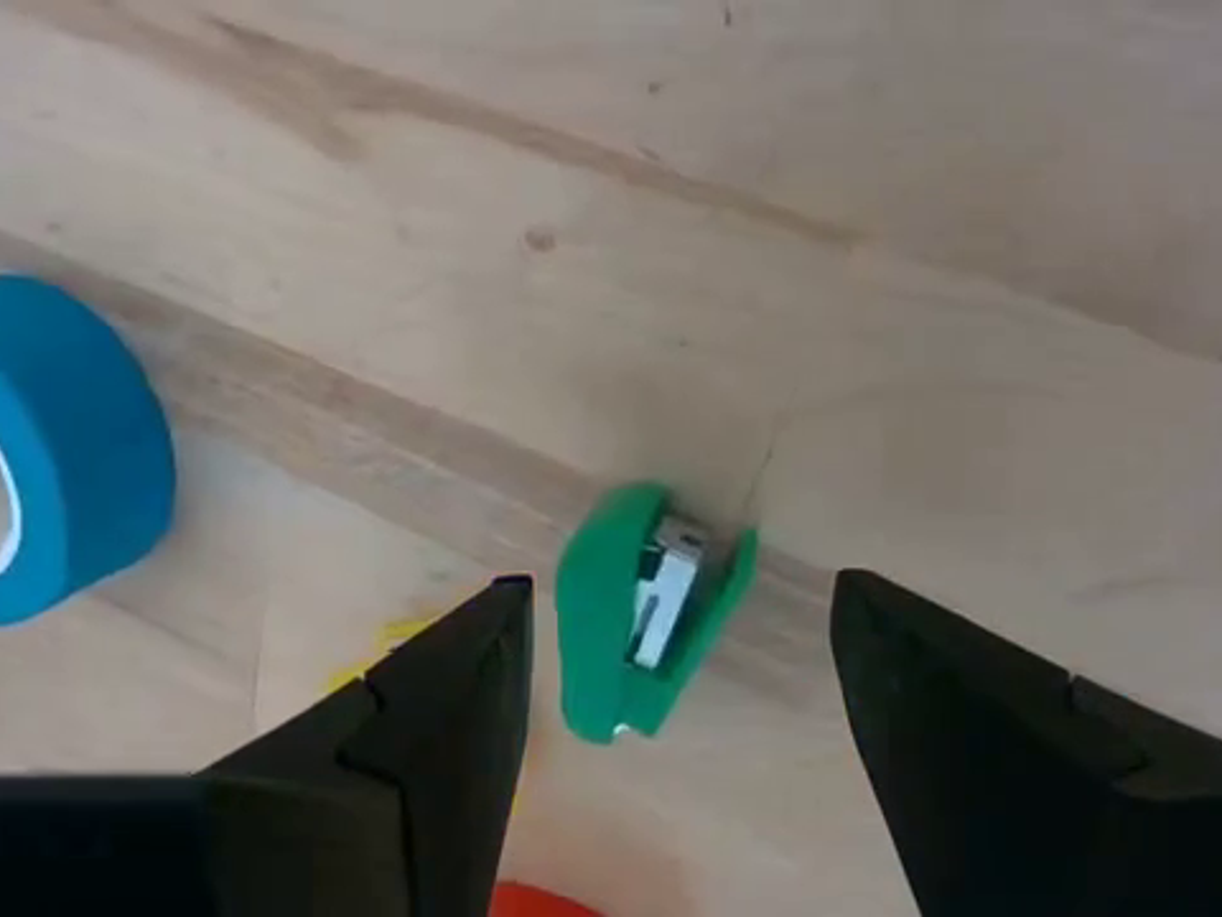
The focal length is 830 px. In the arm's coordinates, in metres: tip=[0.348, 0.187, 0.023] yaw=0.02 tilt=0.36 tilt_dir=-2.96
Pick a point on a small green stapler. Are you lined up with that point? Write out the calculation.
Small green stapler: pixel (650, 612)
Where the gripper would land: (701, 566)
Error right in the picture: about -0.006 m
Error up in the picture: about -0.007 m
Picture right, in the arm's axes = (cos(yaw), sin(yaw)) = (cos(0.02), sin(0.02)) = (1.000, 0.020)
Picture up, in the arm's axes = (-sin(yaw), cos(yaw)) = (-0.020, 1.000)
Move = error right * picture right + error up * picture up = -0.006 * (1.000, 0.020) + (-0.007) * (-0.020, 1.000) = (-0.006, -0.007) m
Goal = tip + move = (0.348, 0.187) + (-0.006, -0.007) = (0.342, 0.180) m
Distance to move = sqrt((-0.006)^2 + (-0.007)^2) = 0.009 m
Lined up (within 0.02 m)? 0.009 < 0.02, so yes
